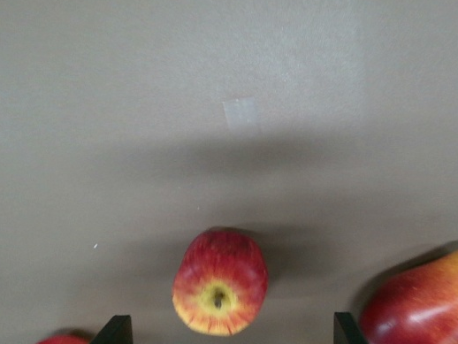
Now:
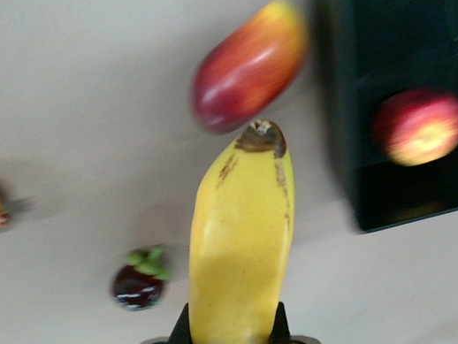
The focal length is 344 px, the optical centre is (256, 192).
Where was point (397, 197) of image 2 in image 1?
out of view
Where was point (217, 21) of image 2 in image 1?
[394, 242]
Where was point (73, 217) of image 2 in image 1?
out of view
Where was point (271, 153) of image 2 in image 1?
moved
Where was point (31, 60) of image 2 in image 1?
hidden
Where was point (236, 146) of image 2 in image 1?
moved
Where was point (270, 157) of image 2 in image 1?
moved
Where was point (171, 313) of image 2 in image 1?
out of view
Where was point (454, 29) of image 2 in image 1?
out of view
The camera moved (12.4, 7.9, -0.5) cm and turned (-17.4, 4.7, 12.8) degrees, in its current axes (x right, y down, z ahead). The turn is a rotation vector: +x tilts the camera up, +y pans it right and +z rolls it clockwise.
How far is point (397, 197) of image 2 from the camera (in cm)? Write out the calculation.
Match in image 1: out of view, so can't triangulate
Depth by eye ≈ 35.3 cm
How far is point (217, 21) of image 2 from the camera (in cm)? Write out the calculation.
Match in image 1: (394, 242)
Lens distortion: small
With the camera's turn undone = (394, 242) rotated by (17.4, -4.7, -12.8) degrees = (360, 109)
Shift in x = 360 − 217 = 143 px
Pixels from centre = 360 − 256 = 104 px
Depth = (focal length × move right − pixels from centre × move ahead) / shift = (344 × 12.4 − 104 × (-0.5)) / 143 = (4265.6 − (-52)) / 143 = 4317.6 / 143 = 30.2 cm
